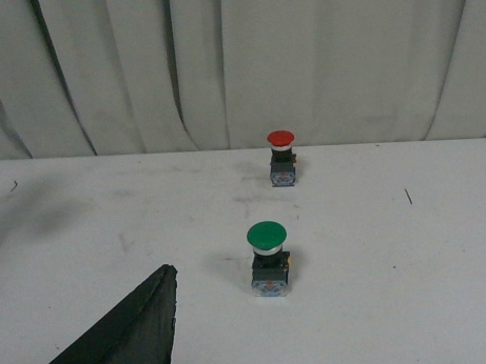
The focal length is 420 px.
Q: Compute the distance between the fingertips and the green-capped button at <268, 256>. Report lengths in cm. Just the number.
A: 30.7
